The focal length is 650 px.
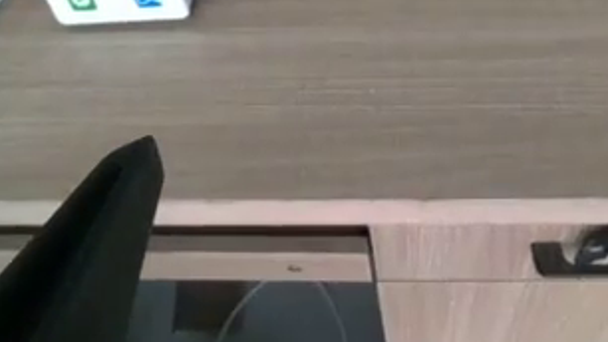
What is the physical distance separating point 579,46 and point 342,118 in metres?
0.18

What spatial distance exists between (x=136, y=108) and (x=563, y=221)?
0.944 ft

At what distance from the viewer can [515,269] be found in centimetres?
46.1

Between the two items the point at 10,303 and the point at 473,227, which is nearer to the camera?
the point at 10,303

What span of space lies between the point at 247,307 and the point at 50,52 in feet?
2.42

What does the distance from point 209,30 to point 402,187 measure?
7.77 inches

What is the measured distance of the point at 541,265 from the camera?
1.406ft

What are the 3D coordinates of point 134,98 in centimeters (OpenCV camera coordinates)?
(-11.5, -5.0, 45.7)

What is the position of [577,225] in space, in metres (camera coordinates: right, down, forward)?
(0.166, 0.033, 0.381)

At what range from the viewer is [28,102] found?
46.5 centimetres

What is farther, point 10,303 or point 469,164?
point 469,164

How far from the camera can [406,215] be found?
0.39m

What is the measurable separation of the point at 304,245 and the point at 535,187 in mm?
162

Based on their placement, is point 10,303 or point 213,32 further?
point 213,32

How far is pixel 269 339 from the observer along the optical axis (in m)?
1.11

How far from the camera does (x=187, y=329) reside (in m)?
1.14

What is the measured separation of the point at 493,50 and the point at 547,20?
5.1 cm

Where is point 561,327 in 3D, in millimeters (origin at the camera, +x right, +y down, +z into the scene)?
(235, 142, 570)

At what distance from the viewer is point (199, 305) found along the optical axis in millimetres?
1158

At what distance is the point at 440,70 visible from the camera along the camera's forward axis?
0.44m

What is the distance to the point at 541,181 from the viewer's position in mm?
384
